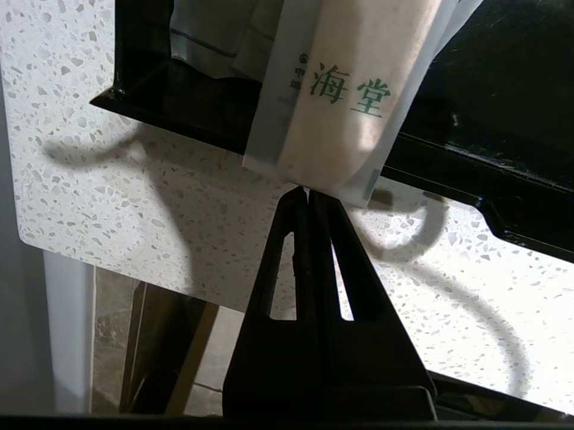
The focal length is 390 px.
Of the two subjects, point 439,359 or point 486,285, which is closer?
point 486,285

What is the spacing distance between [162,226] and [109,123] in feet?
0.180

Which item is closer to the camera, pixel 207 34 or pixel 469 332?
pixel 207 34

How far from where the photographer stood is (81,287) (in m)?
0.588

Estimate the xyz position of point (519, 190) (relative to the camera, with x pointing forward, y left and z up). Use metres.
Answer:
(0.143, -0.084, 0.009)

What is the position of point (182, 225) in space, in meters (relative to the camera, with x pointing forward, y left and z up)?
(0.191, 0.051, -0.005)

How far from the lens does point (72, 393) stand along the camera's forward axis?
799 mm

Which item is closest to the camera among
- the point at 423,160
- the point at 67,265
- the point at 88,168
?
the point at 423,160

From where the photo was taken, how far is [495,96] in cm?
13.9

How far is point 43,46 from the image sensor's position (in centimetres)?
14.9

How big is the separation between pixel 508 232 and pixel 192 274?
0.151m

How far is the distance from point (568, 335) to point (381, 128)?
6.97 inches

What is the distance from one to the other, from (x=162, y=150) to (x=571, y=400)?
10.66 inches

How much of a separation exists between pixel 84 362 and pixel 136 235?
666mm

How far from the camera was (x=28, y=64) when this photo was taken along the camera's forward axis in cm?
15.4

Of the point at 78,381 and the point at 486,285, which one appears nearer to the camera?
the point at 486,285

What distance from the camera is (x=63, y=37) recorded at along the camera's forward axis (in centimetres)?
14.7

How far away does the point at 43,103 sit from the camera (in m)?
0.163

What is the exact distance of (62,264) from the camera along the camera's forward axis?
0.553m

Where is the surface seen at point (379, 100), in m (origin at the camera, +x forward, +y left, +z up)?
(0.106, -0.025, 0.031)

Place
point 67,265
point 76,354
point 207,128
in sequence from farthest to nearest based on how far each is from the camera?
point 76,354 → point 67,265 → point 207,128

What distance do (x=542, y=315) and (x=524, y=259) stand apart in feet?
0.135

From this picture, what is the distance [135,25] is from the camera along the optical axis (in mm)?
110
